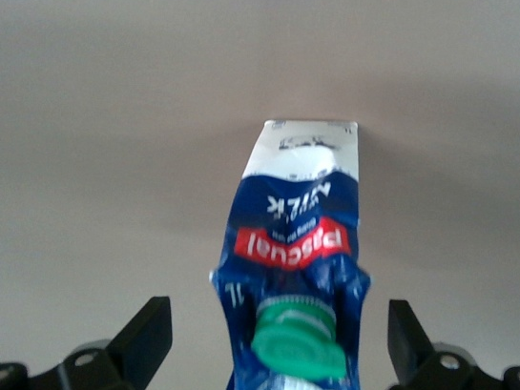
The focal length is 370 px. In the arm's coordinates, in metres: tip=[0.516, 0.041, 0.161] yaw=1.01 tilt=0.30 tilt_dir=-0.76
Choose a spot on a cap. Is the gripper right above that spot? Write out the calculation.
Cap: pixel (297, 336)
Going straight down, the gripper lands at: (283, 308)
Gap right in the image ≈ 0.009 m
Gap up in the image ≈ 0.019 m, ignoring height (the point only appears below the landing spot because of the viewpoint)
Image right, in the arm's axes = (cos(yaw), sin(yaw)) = (cos(1.01), sin(1.01)) = (0.532, 0.847)
Image up, in the arm's axes = (-sin(yaw), cos(yaw)) = (-0.847, 0.532)
Move = gap right × image right + gap up × image up = 0.009 × (0.532, 0.847) + 0.019 × (-0.847, 0.532) = (-0.011, 0.018) m
Goal = tip + move = (0.516, 0.041) + (-0.011, 0.018) = (0.505, 0.059) m
Length of the move = √((-0.011)² + 0.018²) = 0.021 m
Lined up (within 0.02 m)? 0.021 ≥ 0.02, so no
